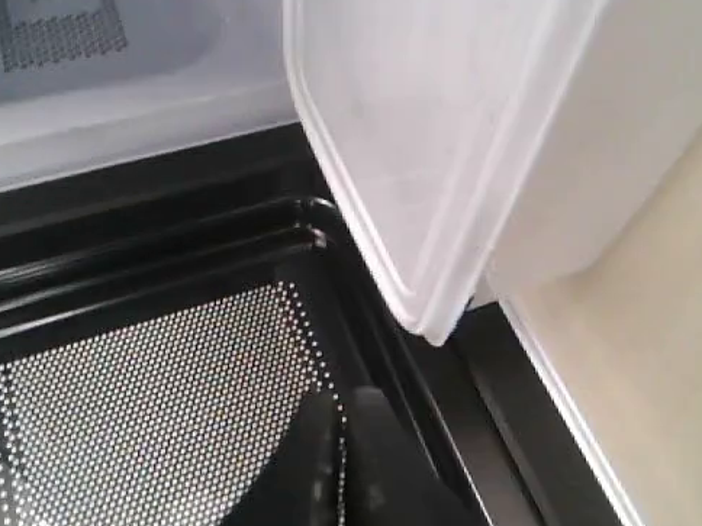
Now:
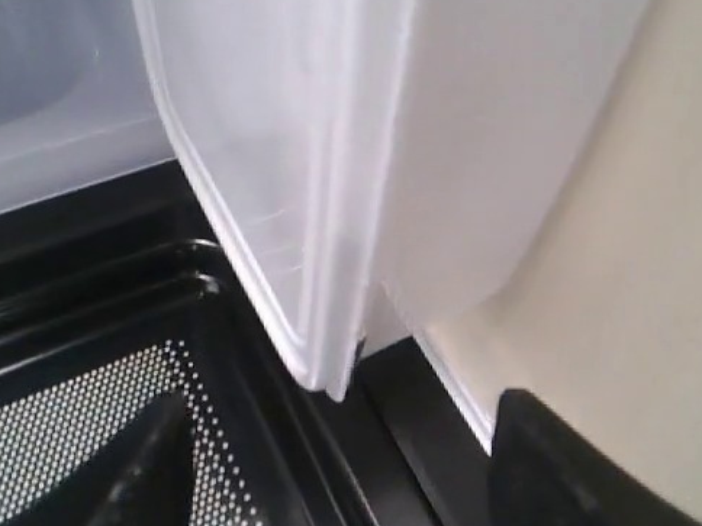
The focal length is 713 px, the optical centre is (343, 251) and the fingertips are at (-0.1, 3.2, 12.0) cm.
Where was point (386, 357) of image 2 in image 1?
[478, 315]
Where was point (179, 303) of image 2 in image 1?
[293, 250]
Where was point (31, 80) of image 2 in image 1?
[164, 37]
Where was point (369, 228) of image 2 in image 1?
[507, 201]
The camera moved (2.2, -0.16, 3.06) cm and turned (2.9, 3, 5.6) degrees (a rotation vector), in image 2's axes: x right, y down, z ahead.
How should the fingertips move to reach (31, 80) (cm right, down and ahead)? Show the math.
Match in image 1: (164, 37)
Lens distortion: small
Without the rotation = (164, 37) rotated by (-2.9, -3, -5.6) degrees = (108, 93)
Parallax in x = 108 - 31 = 77 px
Pixels from centre = 108 - 343 = -235 px
Depth = (focal length × move right - pixels from centre × move ahead) / parallax = (713 × 2.2 - (-235) × 3.06) / 77 = (1568.6 - (-719.1)) / 77 = 2287.7 / 77 = 29.7 cm
Right of the camera = (x - centre x) × depth / focal length = (31 - 343) × 29.7 / 713 = -13.0 cm
Down from the camera = (y - centre y) × depth / focal length = (80 - 251) × 29.7 / 713 = -7.1 cm
From the fingertips = (right, down, depth) - fingertips = (-13.0, -7.1, 29.7) - (-0.1, 3.2, 12.0) = (-12.9, -10.3, 17.7) cm
Between the fingers? no
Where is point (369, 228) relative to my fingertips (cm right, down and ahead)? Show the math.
Match in image 1: (507, 201)
Lens distortion: small
Without the rotation = (507, 201) rotated by (-2.9, -3, -5.6) degrees = (464, 224)
Parallax in x = 464 - 369 = 95 px
Pixels from centre = 464 - 343 = 121 px
Depth = (focal length × move right - pixels from centre × move ahead) / parallax = (713 × 2.2 - 121 × 3.06) / 95 = (1568.6 - 370.26) / 95 = 1198.34 / 95 = 12.6 cm
Right of the camera = (x - centre x) × depth / focal length = (369 - 343) × 12.6 / 713 = 0.5 cm
Down from the camera = (y - centre y) × depth / focal length = (228 - 251) × 12.6 / 713 = -0.4 cm
From the fingertips = (right, down, depth) - fingertips = (0.5, -0.4, 12.6) - (-0.1, 3.2, 12.0) = (0.6, -3.6, 0.6) cm
Between the fingers? no
